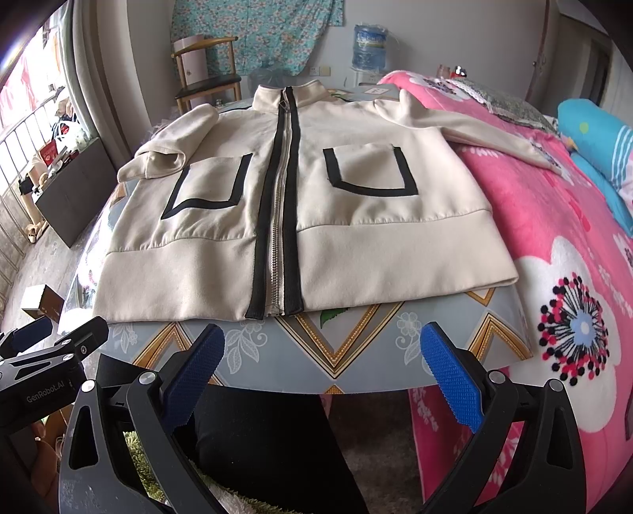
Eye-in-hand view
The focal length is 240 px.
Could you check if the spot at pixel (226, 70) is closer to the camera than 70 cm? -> no
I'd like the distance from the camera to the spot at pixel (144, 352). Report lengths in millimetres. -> 165 mm
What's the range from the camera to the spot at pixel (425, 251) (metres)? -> 0.210 m
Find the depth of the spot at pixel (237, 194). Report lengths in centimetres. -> 27.0 cm
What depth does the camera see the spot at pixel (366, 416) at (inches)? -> 19.7 in
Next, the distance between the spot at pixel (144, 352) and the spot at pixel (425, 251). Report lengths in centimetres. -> 27.6 cm
